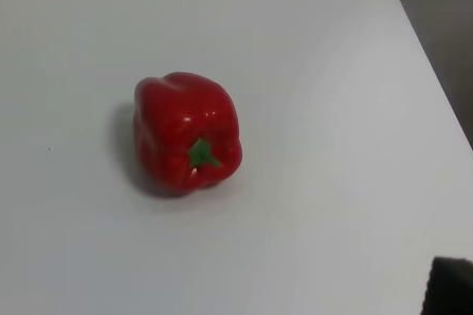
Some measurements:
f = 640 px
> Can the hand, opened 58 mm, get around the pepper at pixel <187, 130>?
No.
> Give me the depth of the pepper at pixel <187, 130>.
Approx. 413 mm.
